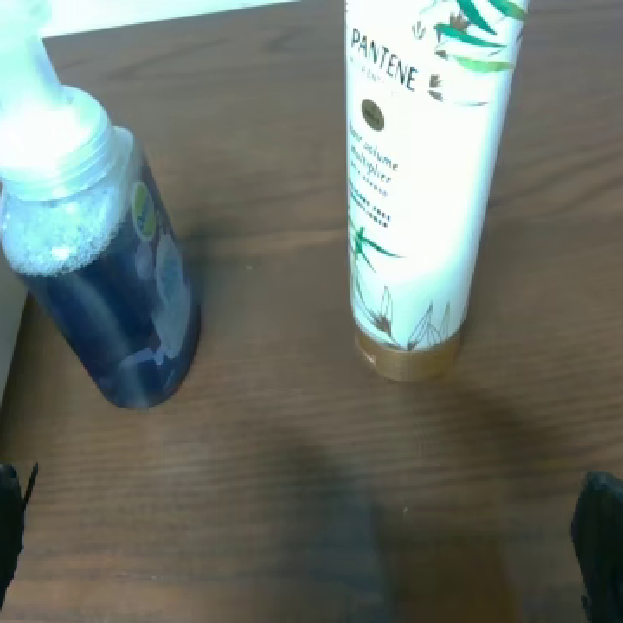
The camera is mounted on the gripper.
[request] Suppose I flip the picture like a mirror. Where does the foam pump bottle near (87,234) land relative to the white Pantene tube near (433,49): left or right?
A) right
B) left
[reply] A)
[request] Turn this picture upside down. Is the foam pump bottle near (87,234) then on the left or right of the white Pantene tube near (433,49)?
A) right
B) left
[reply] A)
